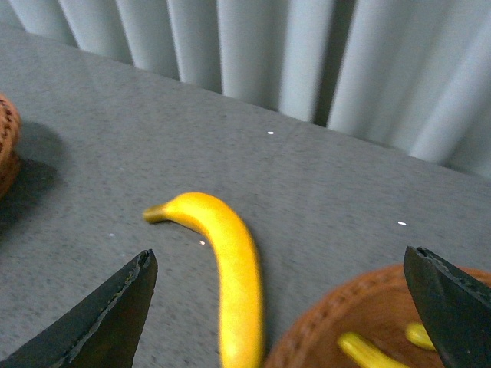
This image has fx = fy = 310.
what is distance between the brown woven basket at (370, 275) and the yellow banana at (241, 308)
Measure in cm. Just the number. 9.5
